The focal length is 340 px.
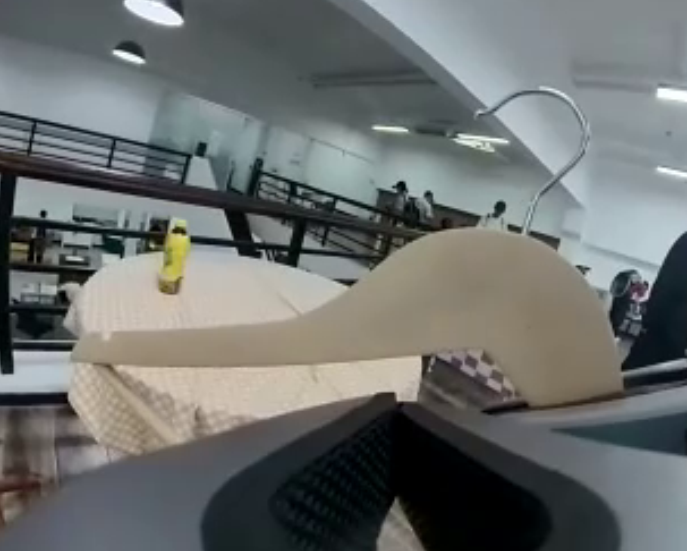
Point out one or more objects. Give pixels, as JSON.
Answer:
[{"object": "hanger", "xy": [397, 318]}]

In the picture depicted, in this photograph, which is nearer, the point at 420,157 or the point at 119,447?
the point at 119,447

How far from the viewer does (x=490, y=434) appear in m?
0.08

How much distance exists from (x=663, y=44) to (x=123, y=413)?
498.3cm

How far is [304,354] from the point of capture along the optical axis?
5.71 inches

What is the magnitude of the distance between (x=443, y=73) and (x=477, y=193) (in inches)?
204.30

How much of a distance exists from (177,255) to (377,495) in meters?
0.98

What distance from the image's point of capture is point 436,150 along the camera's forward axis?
23.879 ft

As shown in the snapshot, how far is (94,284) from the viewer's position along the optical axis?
88.2 centimetres

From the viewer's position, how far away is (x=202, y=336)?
0.544 feet

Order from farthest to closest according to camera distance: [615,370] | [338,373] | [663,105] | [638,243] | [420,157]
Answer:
[420,157], [638,243], [663,105], [338,373], [615,370]

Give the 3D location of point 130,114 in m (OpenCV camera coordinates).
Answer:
(-4.314, -3.033, 5.896)

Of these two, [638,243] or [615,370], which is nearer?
[615,370]

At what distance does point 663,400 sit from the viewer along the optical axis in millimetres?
74

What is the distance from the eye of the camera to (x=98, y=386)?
0.64 m

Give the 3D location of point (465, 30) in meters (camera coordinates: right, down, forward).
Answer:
(0.903, -1.886, 2.118)

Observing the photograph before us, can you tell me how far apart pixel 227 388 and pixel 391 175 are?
7952 mm

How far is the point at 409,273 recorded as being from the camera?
12.5 centimetres
